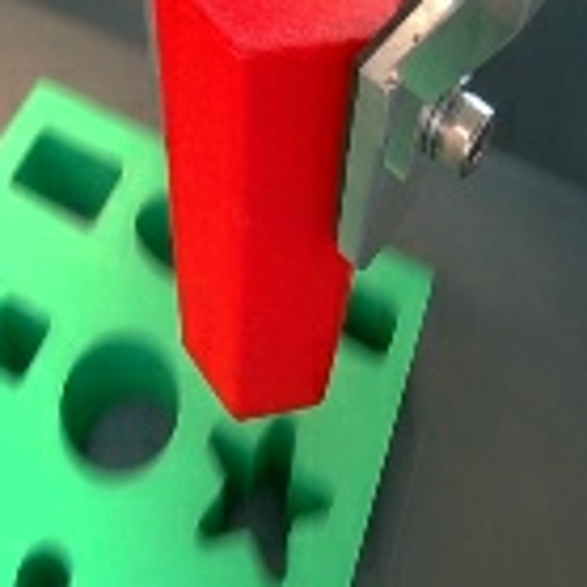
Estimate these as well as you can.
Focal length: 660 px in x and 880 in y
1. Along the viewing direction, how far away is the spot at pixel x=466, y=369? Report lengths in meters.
approx. 0.365 m
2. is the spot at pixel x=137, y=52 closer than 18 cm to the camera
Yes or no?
no
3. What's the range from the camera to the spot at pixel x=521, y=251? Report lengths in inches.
approx. 15.8 in
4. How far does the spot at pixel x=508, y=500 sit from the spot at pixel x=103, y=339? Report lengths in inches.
approx. 8.1 in
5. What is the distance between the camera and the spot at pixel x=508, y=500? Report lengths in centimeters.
approx. 33.7 cm
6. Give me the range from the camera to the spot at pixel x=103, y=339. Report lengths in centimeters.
approx. 29.5 cm
